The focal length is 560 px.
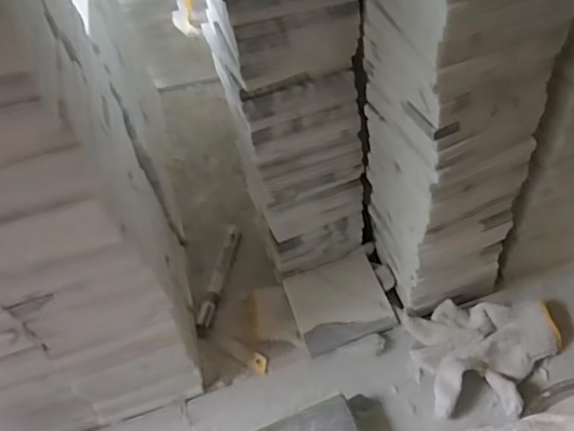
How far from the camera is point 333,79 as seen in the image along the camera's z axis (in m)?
0.492

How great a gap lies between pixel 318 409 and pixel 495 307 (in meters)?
0.211

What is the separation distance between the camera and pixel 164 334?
51.2 cm

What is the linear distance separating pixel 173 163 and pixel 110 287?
404mm

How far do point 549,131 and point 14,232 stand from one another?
16.19 inches

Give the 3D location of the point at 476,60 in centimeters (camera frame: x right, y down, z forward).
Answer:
(12.1, -9.8, 34.9)

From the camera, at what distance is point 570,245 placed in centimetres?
61.0

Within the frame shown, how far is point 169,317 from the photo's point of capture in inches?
19.62

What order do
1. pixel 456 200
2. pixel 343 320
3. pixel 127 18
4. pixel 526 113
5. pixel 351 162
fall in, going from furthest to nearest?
pixel 127 18 > pixel 343 320 > pixel 351 162 > pixel 456 200 > pixel 526 113

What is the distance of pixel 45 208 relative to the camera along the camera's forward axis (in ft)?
1.288

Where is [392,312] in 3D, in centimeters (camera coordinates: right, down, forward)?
(11.7, 10.6, 60.0)

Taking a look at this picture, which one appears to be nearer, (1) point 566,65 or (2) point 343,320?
(1) point 566,65

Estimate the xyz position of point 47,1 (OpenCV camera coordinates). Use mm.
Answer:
(-152, -139, 405)

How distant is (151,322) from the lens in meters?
0.497

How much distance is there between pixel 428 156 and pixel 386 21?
3.87 inches

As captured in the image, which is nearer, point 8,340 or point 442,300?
point 8,340

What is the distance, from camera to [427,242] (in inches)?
19.01

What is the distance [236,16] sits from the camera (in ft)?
1.413

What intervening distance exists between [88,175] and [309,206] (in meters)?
0.246

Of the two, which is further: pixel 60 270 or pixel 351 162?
pixel 351 162

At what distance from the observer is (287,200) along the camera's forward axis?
0.558m

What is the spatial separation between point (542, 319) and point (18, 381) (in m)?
0.487

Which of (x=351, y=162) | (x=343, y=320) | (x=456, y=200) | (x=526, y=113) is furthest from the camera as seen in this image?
(x=343, y=320)
